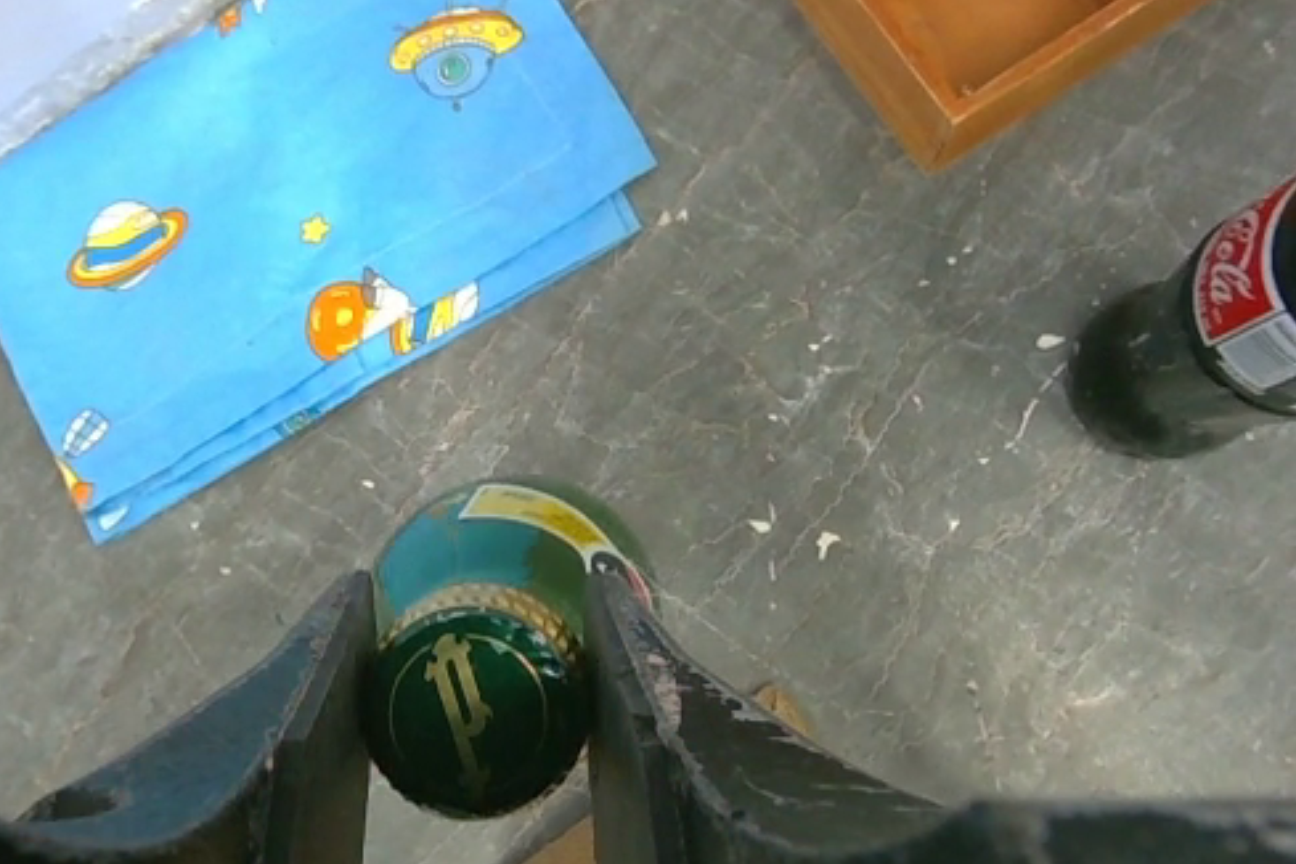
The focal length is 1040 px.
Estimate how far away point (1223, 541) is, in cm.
36.4
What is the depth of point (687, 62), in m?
0.424
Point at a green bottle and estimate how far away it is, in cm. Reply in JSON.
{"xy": [475, 693], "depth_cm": 11.9}
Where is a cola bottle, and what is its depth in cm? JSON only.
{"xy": [1212, 353], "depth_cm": 27.0}
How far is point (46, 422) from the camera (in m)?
0.449
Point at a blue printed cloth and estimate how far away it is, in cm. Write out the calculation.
Location: (393, 144)
Edges: (14, 373), (574, 28)
Size in pixels = √((574 − 14)² + (373 − 28)²) = 658 px
True size ≈ 28.5 cm
Depth = focal length × true size ÷ size in pixels = 1040 × 28.5 ÷ 658 = 45.0 cm
